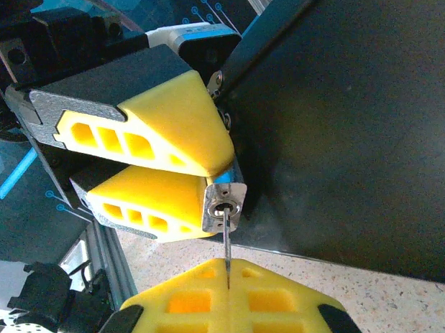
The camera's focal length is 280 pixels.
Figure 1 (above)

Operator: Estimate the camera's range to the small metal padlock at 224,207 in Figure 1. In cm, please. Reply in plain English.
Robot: The camera is 10.5 centimetres from the small metal padlock at 224,207 in Figure 1.
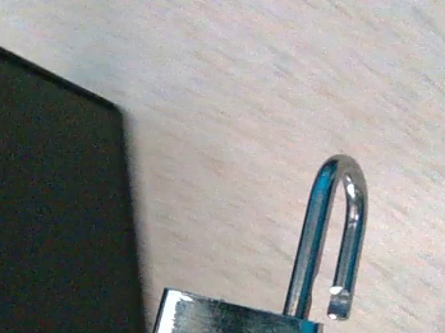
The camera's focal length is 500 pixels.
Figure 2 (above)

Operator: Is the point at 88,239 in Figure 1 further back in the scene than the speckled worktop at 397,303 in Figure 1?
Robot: yes
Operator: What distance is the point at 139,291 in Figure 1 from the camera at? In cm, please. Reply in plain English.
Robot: 45.0 centimetres from the camera.
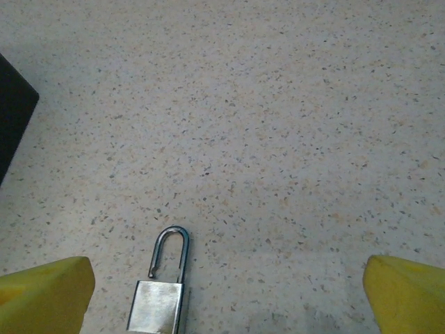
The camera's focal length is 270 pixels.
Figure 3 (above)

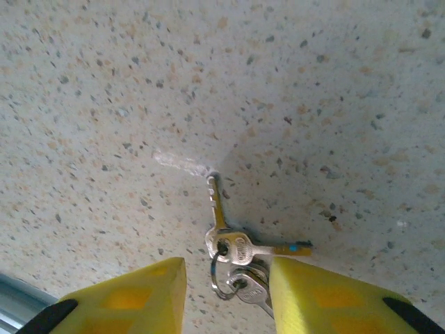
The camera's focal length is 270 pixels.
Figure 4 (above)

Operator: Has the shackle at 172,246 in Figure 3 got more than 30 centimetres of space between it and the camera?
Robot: no
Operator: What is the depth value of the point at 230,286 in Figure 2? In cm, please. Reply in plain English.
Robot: Close to 25.4 centimetres.
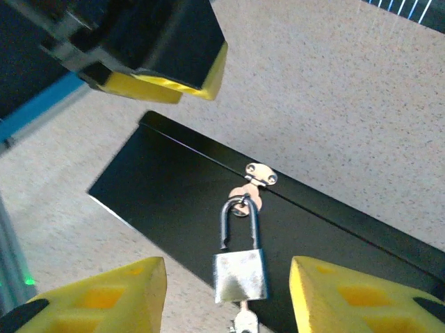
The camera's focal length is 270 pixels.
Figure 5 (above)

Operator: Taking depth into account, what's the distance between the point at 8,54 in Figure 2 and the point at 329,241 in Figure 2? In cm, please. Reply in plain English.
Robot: Approximately 18.6 centimetres.
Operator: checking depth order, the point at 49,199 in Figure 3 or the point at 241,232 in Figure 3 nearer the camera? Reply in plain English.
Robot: The point at 241,232 in Figure 3 is nearer the lens.
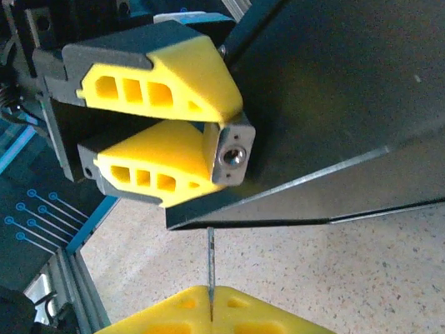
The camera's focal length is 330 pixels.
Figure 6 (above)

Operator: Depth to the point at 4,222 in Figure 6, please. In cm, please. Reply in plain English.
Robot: That's 66.1 centimetres.
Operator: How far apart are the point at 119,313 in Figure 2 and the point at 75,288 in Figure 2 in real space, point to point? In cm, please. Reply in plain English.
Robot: Around 3.3 centimetres.
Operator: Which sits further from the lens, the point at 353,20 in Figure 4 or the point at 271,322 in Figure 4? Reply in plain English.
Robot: That would be the point at 271,322 in Figure 4.
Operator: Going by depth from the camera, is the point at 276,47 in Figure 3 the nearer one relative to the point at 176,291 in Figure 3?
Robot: no
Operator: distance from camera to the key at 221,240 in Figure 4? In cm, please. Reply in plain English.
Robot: Roughly 10.8 centimetres.
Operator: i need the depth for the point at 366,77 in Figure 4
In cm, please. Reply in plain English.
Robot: Approximately 7.6 centimetres.
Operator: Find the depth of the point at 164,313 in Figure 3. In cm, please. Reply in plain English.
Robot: Close to 14.8 centimetres.
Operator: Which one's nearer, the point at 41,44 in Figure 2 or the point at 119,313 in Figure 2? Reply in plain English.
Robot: The closer one is the point at 119,313 in Figure 2.
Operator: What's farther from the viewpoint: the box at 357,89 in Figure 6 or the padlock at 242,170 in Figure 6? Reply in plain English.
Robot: The more distant is the padlock.
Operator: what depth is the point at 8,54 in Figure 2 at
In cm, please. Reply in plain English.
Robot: 25.9 centimetres, roughly.
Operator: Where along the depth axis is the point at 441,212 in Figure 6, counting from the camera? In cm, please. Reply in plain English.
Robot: About 27.6 centimetres.
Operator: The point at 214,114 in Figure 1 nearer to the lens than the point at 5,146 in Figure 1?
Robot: yes
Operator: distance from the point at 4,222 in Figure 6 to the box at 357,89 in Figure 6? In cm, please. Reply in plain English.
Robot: Close to 76.7 centimetres.
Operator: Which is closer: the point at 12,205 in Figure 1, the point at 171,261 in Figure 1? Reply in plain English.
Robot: The point at 171,261 in Figure 1 is closer to the camera.
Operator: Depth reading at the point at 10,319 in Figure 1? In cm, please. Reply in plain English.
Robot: Maybe 36.1 centimetres.
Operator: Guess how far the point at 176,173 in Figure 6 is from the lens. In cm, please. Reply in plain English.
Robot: About 14.7 centimetres from the camera.
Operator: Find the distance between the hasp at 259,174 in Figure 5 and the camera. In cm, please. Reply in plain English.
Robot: Somewhere near 18.4 centimetres.
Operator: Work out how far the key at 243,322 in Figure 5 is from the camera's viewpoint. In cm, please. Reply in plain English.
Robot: It's about 14.7 centimetres away.
